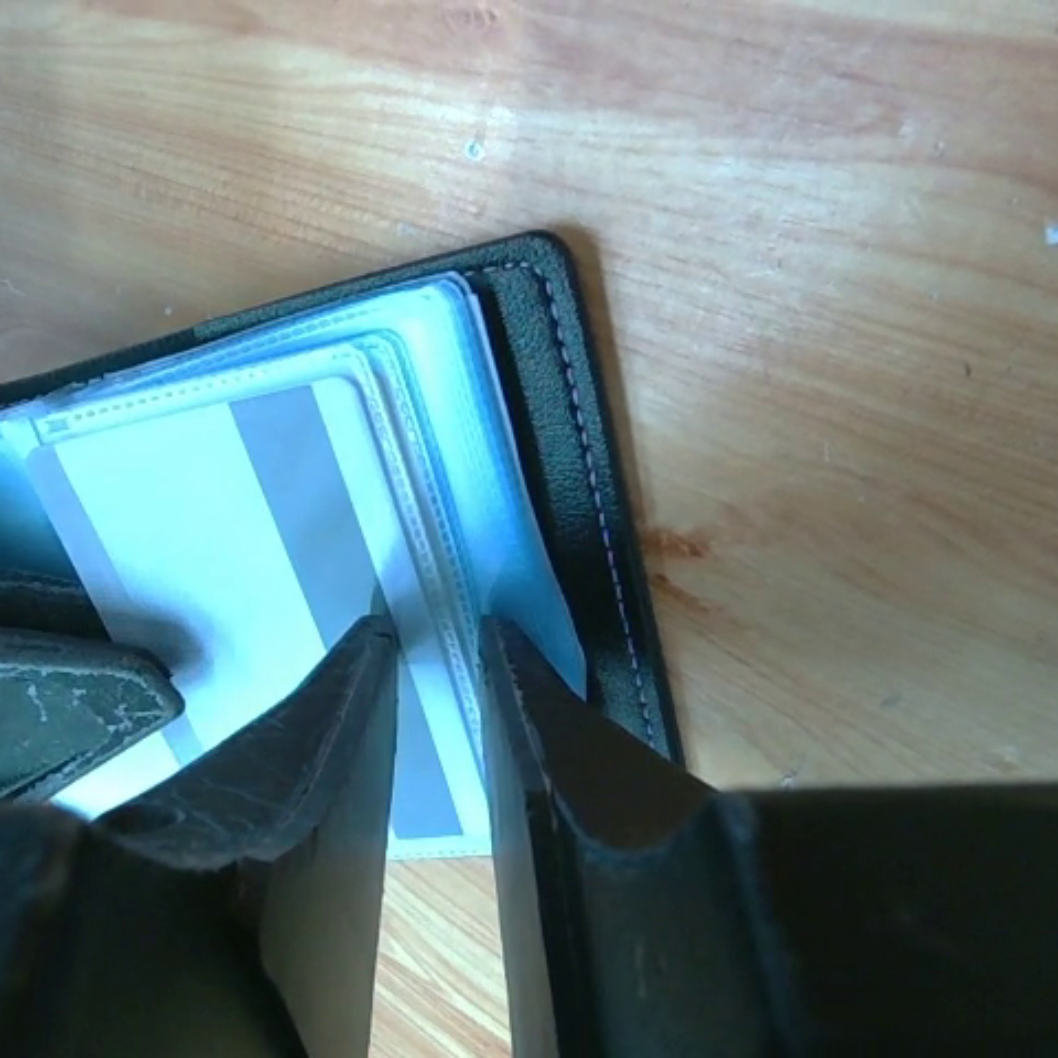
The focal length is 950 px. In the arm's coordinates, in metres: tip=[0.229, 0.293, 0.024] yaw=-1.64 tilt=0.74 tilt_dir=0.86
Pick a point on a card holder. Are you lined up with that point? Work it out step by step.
Card holder: pixel (516, 270)
Going straight down, the gripper lands at: (413, 634)
Error right in the image ≈ 0.013 m
Error up in the image ≈ 0.057 m
Image right, in the arm's axes = (cos(yaw), sin(yaw)) = (cos(-1.64), sin(-1.64)) = (-0.069, -0.998)
Image up, in the arm's axes = (-sin(yaw), cos(yaw)) = (0.998, -0.069)
Move = error right · image right + error up · image up = 0.013 · (-0.069, -0.998) + 0.057 · (0.998, -0.069) = (0.056, -0.017) m
New position = tip + move = (0.229, 0.293) + (0.056, -0.017) = (0.285, 0.276) m
Distance to move = √(0.056² + (-0.017)²) = 0.059 m
Lined up (within 0.02 m)? 0.059 ≥ 0.02, so no
